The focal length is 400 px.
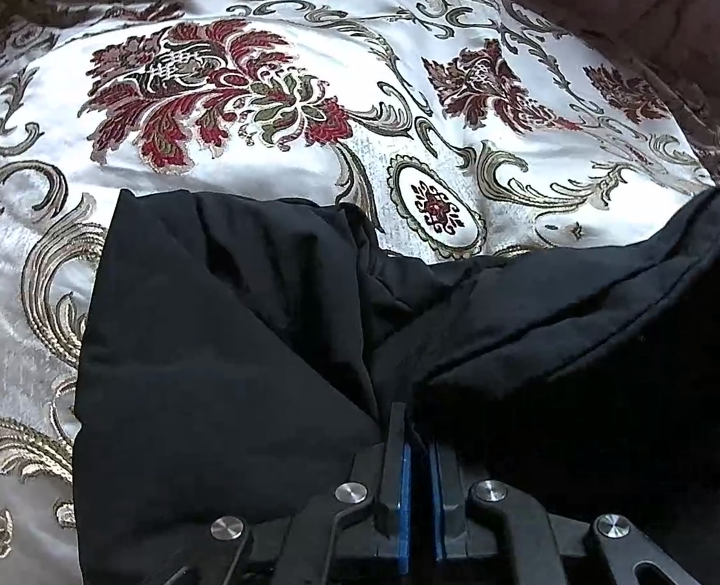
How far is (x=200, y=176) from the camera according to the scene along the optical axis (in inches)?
7.14

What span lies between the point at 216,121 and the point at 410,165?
12.9 centimetres

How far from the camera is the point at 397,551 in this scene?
0.200 feet

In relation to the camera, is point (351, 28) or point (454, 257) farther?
point (351, 28)

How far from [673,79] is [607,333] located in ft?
2.85

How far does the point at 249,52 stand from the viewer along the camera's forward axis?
0.753 ft

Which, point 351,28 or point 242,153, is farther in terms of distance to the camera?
point 351,28

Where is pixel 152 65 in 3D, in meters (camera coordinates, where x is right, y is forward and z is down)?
(-0.141, 0.202, -0.147)

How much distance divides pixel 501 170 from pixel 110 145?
0.833ft

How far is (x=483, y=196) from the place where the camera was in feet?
0.86

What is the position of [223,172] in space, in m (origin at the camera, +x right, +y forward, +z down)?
(-0.070, 0.187, -0.061)

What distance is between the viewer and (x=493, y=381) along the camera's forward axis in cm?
9.6

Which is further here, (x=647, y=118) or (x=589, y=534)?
(x=647, y=118)

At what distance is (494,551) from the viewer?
6.0cm

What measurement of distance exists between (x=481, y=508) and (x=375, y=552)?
2.4 centimetres

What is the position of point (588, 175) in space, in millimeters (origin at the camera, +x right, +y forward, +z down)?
(171, 257, -93)

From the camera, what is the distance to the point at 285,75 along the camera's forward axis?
0.23 m

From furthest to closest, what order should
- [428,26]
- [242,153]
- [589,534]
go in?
[428,26] > [242,153] > [589,534]

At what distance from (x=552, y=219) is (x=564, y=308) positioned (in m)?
0.17

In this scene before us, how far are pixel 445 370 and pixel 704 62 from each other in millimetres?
1020

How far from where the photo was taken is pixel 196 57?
21.4 cm

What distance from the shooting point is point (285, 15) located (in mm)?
374

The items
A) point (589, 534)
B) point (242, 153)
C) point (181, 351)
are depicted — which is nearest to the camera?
point (589, 534)
